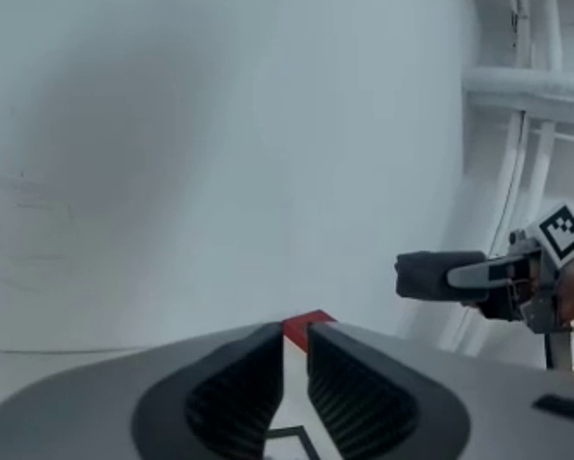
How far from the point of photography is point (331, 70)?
1.791 ft

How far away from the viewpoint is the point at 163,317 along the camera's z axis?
48.9 cm

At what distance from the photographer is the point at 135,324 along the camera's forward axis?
1.493 feet

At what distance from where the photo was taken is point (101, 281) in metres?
0.390

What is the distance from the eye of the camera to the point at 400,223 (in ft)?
3.460

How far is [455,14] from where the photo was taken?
91.7 centimetres

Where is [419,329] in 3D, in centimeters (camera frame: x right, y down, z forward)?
(87.0, 67.9, 159.1)

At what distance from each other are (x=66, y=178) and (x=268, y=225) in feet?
1.308

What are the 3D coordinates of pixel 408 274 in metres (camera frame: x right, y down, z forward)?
(0.166, 0.063, 0.337)

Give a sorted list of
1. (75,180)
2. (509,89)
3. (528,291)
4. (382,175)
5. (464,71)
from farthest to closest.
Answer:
(464,71) → (509,89) → (382,175) → (75,180) → (528,291)

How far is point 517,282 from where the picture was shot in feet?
0.855

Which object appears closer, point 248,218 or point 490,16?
point 248,218

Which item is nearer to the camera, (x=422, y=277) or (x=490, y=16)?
(x=422, y=277)

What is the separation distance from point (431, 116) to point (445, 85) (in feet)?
0.754

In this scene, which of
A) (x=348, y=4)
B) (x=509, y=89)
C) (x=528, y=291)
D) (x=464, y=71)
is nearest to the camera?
(x=528, y=291)

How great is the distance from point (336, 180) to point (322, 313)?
0.414 meters

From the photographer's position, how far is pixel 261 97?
46.3cm

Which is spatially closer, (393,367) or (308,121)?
(393,367)

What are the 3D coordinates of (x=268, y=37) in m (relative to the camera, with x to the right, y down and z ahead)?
(-0.037, -0.371, 0.422)

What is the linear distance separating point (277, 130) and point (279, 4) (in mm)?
262

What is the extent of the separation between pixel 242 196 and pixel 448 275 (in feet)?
1.270

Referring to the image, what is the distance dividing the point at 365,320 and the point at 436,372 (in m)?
1.165

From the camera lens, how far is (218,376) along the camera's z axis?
0.074 metres
